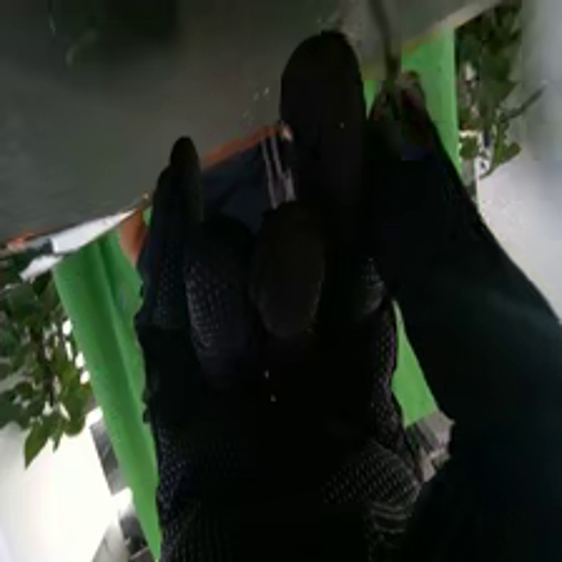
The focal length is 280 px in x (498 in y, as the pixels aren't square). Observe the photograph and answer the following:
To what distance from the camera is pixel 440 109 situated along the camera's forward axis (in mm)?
1273

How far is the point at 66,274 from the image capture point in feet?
4.032

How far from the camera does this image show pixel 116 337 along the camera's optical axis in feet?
4.529

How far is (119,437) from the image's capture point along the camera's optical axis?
141.6cm

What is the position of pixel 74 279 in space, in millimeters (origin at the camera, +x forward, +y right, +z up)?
(1241, -926, -2)

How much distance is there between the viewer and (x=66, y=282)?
123.5 cm

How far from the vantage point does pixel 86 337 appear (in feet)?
4.251

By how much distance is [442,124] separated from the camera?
1285 mm

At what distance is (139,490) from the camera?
147.5 centimetres

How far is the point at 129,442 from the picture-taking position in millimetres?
1433
